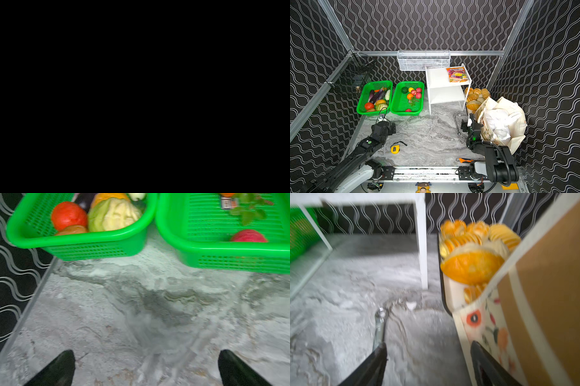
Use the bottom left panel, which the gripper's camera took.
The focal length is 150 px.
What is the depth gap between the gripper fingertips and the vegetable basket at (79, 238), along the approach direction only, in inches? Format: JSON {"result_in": 6.2}
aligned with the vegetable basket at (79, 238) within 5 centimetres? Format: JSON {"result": false}
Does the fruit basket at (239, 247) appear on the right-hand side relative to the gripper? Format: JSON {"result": true}
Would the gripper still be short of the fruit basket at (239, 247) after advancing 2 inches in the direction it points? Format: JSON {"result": true}
